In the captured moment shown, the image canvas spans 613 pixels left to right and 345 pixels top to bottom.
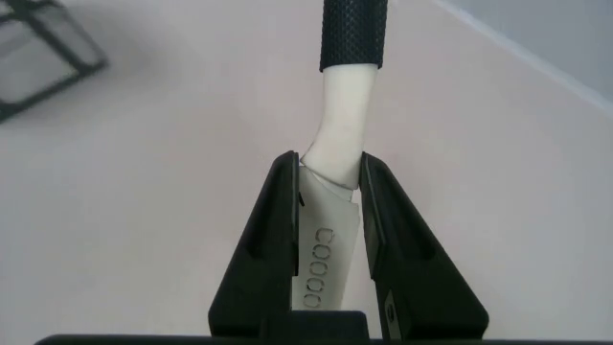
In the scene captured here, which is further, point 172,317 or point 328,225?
point 172,317

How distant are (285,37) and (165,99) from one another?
17.1 cm

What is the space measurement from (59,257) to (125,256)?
0.05 metres

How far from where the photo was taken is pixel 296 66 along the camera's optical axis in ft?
1.26

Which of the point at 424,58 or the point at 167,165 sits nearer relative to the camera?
the point at 167,165

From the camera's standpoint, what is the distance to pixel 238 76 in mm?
365

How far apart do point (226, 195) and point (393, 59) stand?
0.921 feet

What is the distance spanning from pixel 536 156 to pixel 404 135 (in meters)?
0.17

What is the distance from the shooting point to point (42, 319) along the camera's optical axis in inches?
9.29

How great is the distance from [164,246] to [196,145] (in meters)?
0.10

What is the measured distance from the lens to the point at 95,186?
284mm

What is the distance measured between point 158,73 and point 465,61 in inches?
15.61

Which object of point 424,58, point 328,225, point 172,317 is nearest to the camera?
point 328,225

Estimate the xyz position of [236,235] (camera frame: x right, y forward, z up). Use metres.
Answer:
(-0.063, 0.286, -0.058)

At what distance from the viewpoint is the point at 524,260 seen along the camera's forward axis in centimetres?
31.9

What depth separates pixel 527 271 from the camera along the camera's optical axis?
314 mm

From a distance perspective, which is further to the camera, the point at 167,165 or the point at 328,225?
the point at 167,165

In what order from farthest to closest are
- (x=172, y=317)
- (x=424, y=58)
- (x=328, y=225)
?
(x=424, y=58)
(x=172, y=317)
(x=328, y=225)

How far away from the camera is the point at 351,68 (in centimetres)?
10.8

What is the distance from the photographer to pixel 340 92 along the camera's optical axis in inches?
4.35

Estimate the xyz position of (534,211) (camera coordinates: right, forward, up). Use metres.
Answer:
(0.256, 0.347, -0.044)

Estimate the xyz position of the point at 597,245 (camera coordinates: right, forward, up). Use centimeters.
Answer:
(31.7, 33.9, -8.0)

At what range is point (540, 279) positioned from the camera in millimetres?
313
